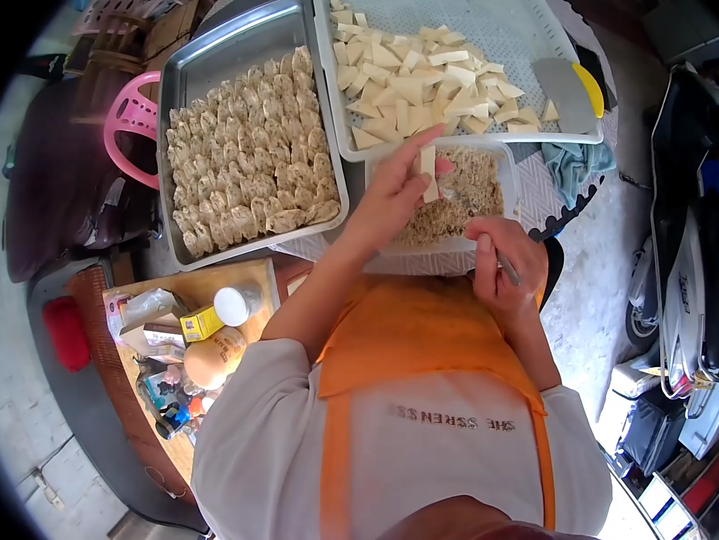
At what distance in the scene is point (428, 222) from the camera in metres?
0.383

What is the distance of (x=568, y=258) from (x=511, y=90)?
1002 millimetres

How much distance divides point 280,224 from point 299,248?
6.4 cm

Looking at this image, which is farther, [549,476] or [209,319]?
[209,319]

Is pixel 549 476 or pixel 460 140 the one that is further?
pixel 460 140

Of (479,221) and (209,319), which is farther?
(209,319)

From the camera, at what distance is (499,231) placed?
0.210 meters

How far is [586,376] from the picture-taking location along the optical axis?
3.463 ft

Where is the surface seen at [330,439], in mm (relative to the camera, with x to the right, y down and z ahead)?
(-23, 119, 169)

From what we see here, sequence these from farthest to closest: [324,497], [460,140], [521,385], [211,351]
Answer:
[211,351]
[460,140]
[521,385]
[324,497]

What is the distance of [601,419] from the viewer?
0.967 m

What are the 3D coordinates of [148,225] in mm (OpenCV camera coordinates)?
(-1115, -247, 1125)

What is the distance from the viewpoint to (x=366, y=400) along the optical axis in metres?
0.201

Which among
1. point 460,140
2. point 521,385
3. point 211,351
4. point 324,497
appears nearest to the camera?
point 324,497

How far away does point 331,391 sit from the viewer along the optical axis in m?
0.212

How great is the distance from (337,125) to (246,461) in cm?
39.5

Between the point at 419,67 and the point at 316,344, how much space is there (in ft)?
1.377

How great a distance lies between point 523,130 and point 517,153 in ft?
0.149

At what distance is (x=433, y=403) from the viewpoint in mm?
208

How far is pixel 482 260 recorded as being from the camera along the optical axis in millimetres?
230

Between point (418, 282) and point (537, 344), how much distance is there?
0.224 metres

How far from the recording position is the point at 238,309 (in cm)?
51.4

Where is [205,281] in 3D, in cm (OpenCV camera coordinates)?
(-38.6, 2.5, 61.2)
